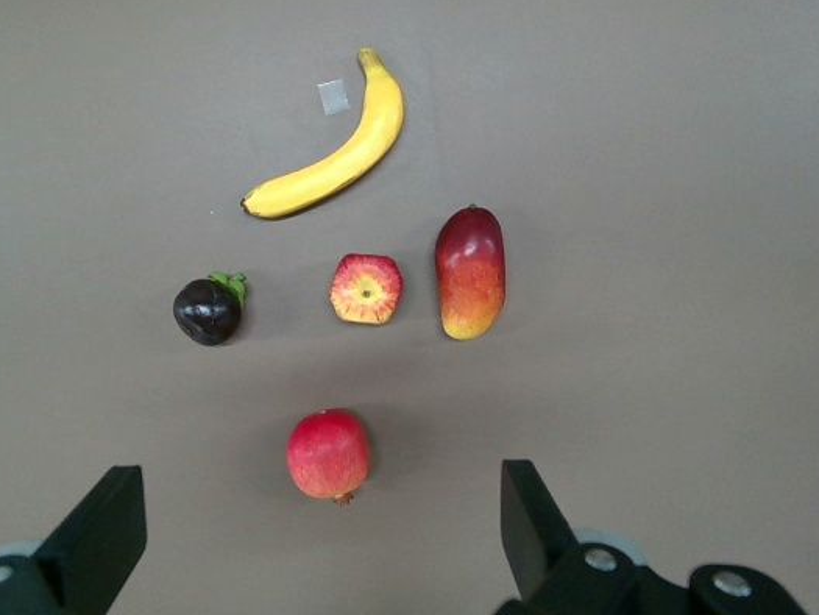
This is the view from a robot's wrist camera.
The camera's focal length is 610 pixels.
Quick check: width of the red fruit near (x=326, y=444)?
~7.3cm.
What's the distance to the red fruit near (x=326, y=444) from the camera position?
~53.4cm.
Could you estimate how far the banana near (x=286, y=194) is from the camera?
~55.7cm.
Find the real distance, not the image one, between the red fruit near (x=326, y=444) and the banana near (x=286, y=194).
~22.7cm.
